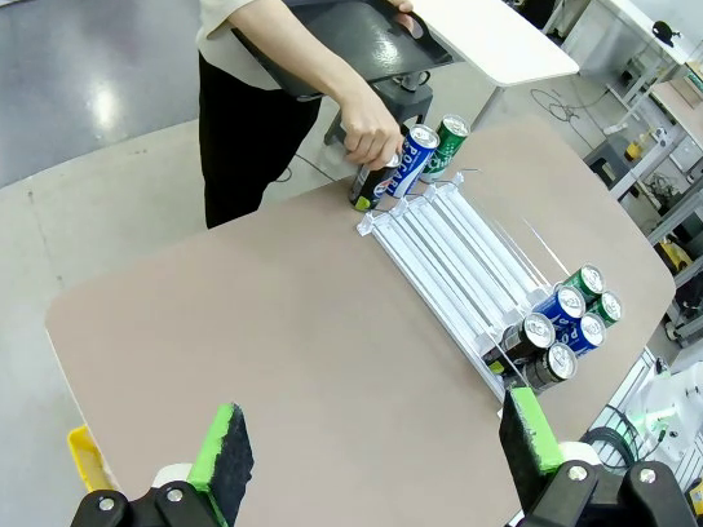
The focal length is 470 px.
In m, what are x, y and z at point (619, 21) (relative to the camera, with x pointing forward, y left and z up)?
(3.021, -2.200, 1.970)

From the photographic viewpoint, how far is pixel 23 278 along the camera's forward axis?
4.347 feet

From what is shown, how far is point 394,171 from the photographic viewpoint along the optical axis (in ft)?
2.294

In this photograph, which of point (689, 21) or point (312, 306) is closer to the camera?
point (312, 306)

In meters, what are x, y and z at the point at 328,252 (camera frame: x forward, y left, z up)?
(0.704, 0.034, 0.017)

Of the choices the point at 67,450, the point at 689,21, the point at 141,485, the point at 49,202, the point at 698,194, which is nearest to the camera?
the point at 141,485

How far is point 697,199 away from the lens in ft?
5.789

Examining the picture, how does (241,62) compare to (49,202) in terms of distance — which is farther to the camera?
(49,202)

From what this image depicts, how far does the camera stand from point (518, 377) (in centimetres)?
63.8

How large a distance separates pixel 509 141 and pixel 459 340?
0.545 meters

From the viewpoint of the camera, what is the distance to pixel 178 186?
171.5 cm

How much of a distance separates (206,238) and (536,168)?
2.414ft

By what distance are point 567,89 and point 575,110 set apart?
0.284m

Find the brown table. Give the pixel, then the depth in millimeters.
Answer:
(252, 337), 602 millimeters

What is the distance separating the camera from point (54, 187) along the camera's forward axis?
1534 mm

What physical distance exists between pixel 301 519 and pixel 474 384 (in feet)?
1.051

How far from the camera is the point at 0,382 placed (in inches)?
44.70

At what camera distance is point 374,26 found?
2.738 ft
